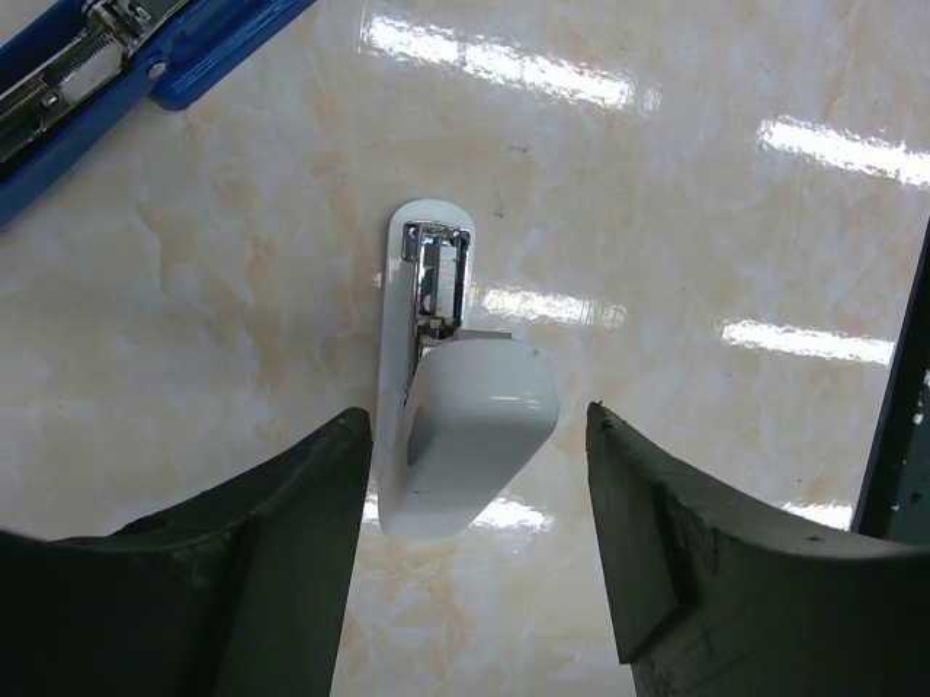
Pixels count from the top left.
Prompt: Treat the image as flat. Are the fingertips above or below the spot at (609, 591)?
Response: The fingertips appear above the spot at (609, 591) in the image.

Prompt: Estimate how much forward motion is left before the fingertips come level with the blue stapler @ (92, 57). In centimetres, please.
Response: Around 7.2 cm to go.

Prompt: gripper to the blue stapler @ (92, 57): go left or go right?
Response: Left, that's it.

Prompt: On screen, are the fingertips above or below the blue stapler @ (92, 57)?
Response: The fingertips appear below the blue stapler @ (92, 57) in the image.

